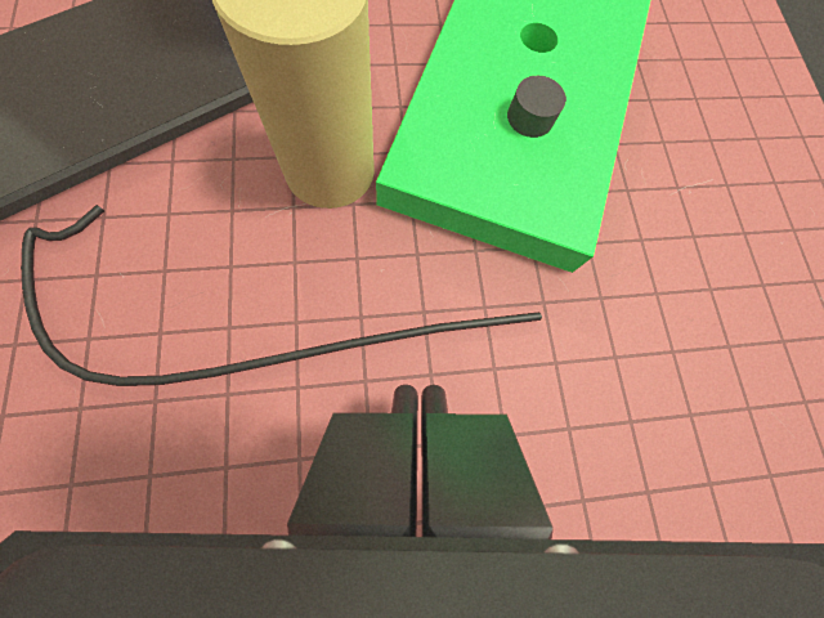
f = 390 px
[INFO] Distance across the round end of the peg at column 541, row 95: 19 mm
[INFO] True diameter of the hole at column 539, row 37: 17 mm
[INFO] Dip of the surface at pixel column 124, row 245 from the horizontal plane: 0 deg
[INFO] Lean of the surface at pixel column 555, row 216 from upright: 90 deg
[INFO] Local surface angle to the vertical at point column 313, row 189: 0 deg
